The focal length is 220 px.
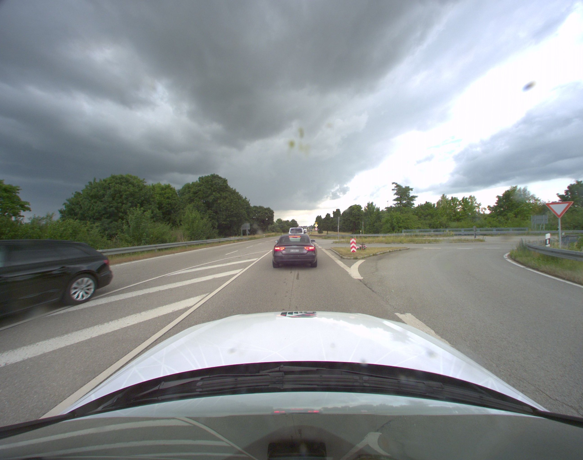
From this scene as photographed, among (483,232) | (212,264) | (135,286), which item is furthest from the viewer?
(483,232)

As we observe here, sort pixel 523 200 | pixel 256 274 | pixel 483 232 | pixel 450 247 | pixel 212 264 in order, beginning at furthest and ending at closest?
pixel 523 200 > pixel 483 232 > pixel 450 247 > pixel 212 264 > pixel 256 274

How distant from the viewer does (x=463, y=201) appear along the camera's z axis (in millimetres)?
48248

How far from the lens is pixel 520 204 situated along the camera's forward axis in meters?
38.7

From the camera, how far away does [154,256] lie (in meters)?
13.8

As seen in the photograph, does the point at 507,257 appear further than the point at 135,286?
Yes

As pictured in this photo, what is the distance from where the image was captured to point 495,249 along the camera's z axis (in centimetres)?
1698

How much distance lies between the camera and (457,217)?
46.7 meters

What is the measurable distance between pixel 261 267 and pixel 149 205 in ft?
99.6

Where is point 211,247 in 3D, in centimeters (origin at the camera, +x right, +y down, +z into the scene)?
(-839, 185, 2177)

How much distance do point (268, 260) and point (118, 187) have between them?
1138 inches

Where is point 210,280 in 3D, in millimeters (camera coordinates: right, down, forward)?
(-2666, 1605, 6833)

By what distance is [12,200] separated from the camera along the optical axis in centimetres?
2394

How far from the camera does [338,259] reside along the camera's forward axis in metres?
11.3

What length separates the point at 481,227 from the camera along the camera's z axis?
116 ft

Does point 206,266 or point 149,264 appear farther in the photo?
point 149,264

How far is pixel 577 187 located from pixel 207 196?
60770 mm

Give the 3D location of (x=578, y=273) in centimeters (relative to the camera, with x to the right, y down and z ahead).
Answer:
(826, 128, 638)

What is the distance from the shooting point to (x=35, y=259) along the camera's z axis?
432cm

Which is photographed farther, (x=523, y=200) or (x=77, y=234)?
(x=523, y=200)

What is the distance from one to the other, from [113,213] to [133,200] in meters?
2.87

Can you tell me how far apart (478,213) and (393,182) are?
2726cm

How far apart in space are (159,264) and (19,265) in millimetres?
7334
